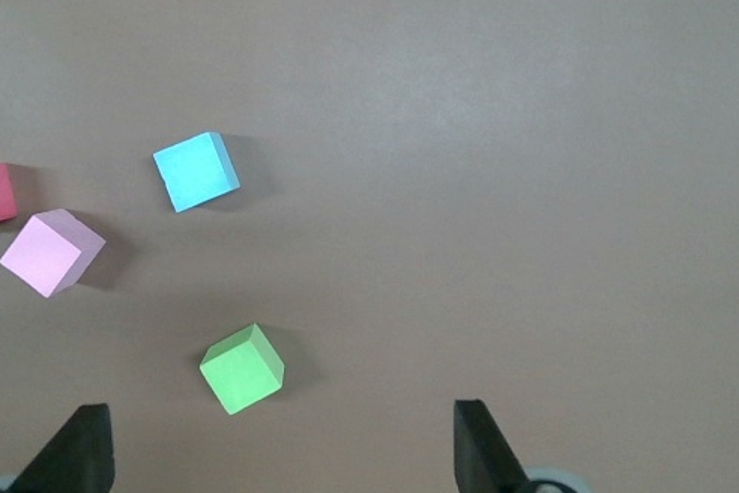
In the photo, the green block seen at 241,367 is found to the left of the gripper.
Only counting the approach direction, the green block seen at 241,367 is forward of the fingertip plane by 395 millimeters.
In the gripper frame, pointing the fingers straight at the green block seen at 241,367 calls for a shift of 67 millimeters to the left and 154 millimeters down.
